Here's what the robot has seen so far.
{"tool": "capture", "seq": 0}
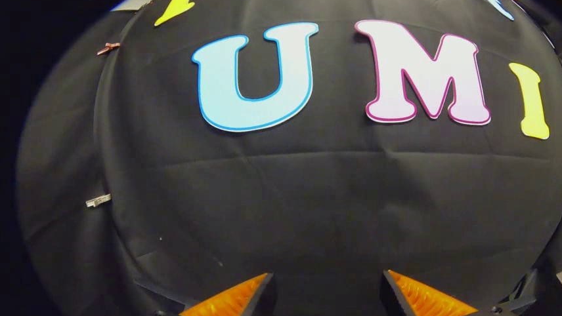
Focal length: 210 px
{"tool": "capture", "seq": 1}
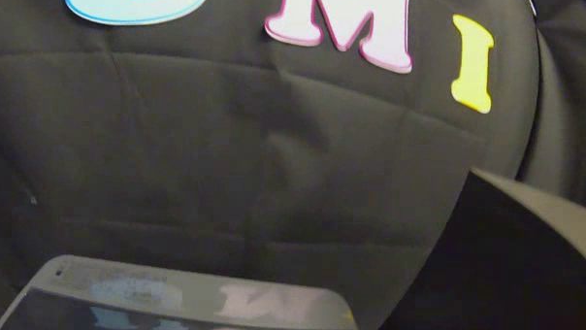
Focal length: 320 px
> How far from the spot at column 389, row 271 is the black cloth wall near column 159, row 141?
73.9 cm
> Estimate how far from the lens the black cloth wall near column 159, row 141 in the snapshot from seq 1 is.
56.6 cm
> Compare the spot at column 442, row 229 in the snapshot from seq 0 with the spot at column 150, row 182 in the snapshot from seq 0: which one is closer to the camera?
the spot at column 442, row 229 in the snapshot from seq 0
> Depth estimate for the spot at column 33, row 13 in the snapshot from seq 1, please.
40.2 cm
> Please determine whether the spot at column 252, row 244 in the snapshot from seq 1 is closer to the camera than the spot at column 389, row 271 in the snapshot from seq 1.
yes
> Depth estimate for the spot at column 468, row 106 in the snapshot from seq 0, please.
36.6 cm
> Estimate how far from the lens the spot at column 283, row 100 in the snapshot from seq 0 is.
47.5 cm
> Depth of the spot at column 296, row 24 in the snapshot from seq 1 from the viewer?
57.8 cm
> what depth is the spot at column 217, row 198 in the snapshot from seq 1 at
63.9 cm
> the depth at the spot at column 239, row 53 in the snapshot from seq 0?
48.8 cm
